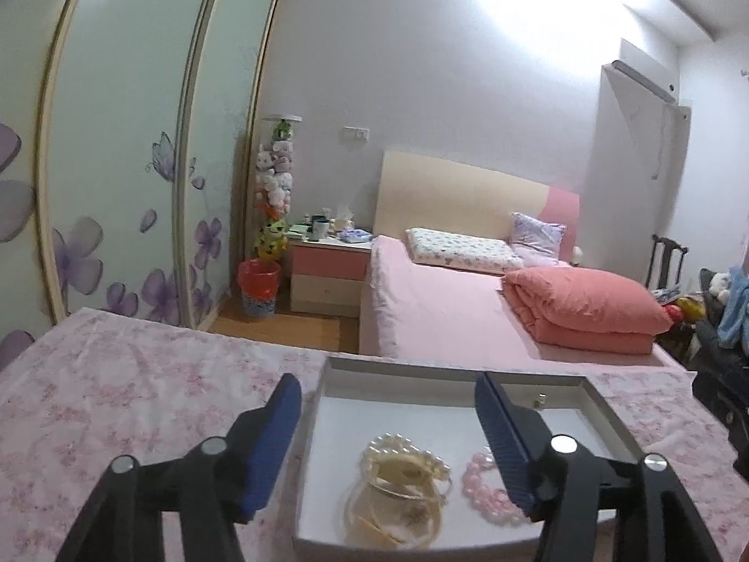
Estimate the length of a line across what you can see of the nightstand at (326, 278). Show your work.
True size ≈ 46.4 cm
Opposite edges: (323, 313), (331, 237)
Apparent size = √((331 − 323)² + (313 − 237)²) = 76 px
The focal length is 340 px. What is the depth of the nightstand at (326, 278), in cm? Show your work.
Depth = focal length × true size / apparent size = 340 × 46.4 / 76 = 207.6 cm
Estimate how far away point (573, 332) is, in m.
1.156
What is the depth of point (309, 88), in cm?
183.7
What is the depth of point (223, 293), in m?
1.914
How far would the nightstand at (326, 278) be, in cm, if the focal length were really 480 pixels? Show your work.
Depth = focal length × true size / apparent size = 480 × 46.4 / 76 = 293.1 cm
